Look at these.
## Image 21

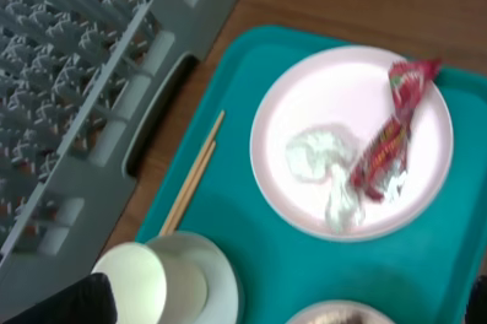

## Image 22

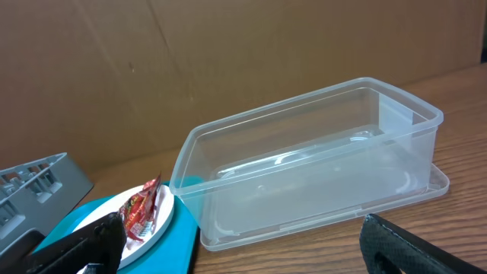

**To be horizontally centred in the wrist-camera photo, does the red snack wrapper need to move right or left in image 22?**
right

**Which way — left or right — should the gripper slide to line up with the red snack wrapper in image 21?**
right

